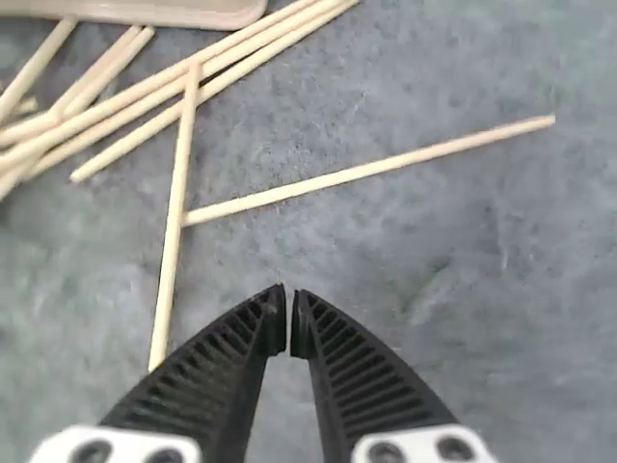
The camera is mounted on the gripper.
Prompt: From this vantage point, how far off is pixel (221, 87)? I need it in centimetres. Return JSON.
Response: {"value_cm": 20.8}

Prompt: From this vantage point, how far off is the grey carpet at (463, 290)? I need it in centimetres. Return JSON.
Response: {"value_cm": 20.1}

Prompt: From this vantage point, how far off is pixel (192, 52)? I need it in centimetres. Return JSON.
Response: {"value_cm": 21.2}

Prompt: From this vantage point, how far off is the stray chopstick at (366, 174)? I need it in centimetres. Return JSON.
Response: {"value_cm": 20.7}

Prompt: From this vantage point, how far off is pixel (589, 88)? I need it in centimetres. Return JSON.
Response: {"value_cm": 23.8}

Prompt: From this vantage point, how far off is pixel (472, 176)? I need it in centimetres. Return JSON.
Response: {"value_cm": 21.5}

